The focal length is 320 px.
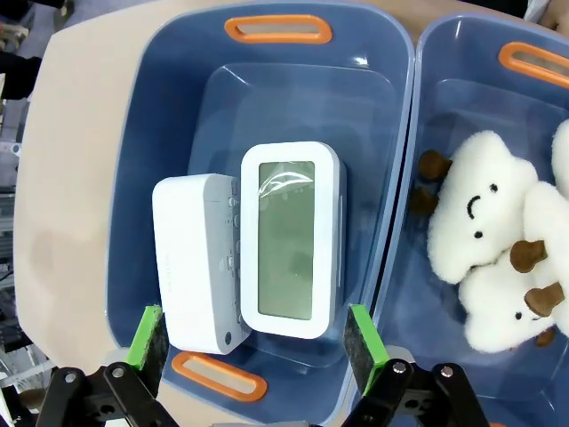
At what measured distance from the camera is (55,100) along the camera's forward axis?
0.38 meters

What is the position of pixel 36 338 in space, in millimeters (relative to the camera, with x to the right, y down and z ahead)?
(-463, 221, 441)

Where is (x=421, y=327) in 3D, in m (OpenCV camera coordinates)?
(0.104, 0.082, 0.220)

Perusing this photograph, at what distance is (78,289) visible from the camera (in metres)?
0.37

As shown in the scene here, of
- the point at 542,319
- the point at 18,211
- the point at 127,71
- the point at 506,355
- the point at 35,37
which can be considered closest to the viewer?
the point at 542,319

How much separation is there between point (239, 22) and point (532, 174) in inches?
8.36

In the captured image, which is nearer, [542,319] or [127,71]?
[542,319]

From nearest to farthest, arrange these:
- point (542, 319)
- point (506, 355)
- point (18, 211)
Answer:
point (542, 319)
point (506, 355)
point (18, 211)

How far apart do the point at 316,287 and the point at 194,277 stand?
0.272 feet

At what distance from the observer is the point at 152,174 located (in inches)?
9.66

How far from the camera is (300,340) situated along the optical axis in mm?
258

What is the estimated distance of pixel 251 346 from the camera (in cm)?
27.5

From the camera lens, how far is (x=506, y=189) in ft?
0.48

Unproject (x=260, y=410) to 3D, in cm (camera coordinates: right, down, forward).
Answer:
(-1.8, 13.6, 20.2)

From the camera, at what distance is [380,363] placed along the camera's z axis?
0.10 m

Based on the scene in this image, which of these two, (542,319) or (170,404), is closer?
(542,319)

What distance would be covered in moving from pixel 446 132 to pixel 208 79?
21.1cm

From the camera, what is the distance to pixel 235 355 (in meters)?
0.26

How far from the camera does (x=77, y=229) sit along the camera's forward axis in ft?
1.20

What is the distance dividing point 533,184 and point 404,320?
0.14 meters

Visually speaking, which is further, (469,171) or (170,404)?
(170,404)

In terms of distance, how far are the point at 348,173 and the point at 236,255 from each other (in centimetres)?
10.3

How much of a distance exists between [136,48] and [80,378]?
361mm
